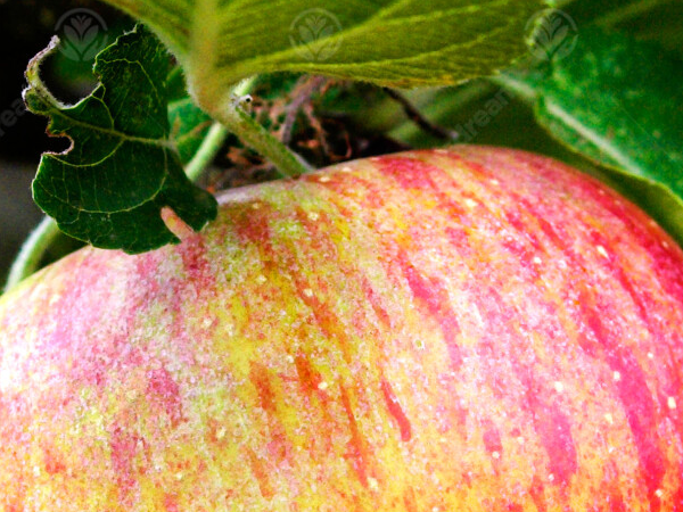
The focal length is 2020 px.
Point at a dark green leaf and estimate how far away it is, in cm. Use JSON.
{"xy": [117, 153], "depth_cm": 17.0}
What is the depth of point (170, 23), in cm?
16.2
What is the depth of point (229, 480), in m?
0.160
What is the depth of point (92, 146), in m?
0.169
